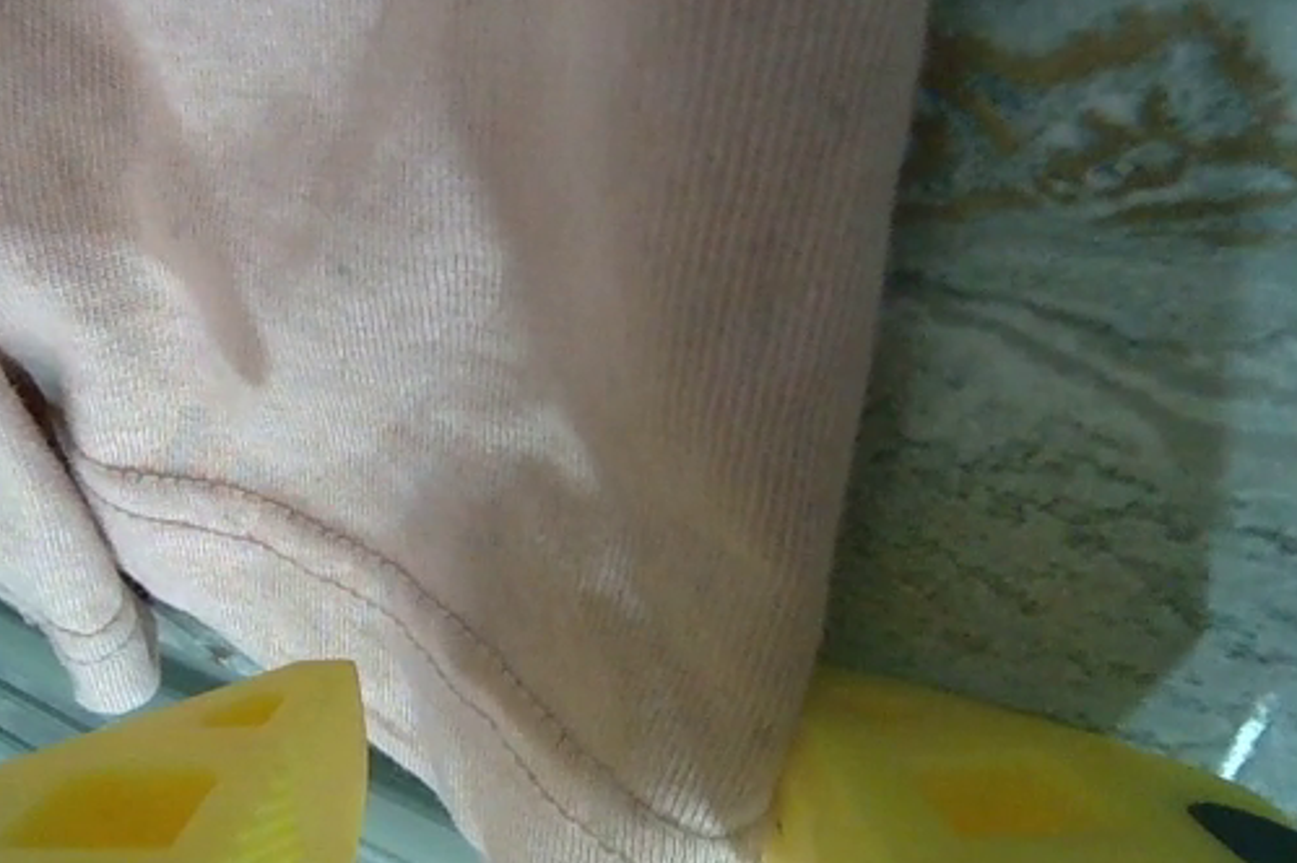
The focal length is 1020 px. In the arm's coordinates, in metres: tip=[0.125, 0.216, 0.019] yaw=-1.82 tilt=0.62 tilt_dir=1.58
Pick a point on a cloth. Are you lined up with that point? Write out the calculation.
Cloth: at (310, 141)
Going straight down, the gripper lands at: (558, 702)
Offset right in the picture ≈ -0.026 m
Offset up in the picture ≈ 0.047 m
Picture right, in the arm's axes = (cos(yaw), sin(yaw)) = (cos(-1.82), sin(-1.82)) = (-0.247, -0.969)
Picture up, in the arm's axes = (-sin(yaw), cos(yaw)) = (0.969, -0.247)
Move = offset right × picture right + offset up × picture up = -0.026 × (-0.247, -0.969) + 0.047 × (0.969, -0.247) = (0.052, 0.014) m
Target = tip + move = (0.125, 0.216) + (0.052, 0.014) = (0.177, 0.230) m
Distance to move = √(0.052² + 0.014²) = 0.054 m
Lined up (within 0.02 m)? 0.054 ≥ 0.02, so no
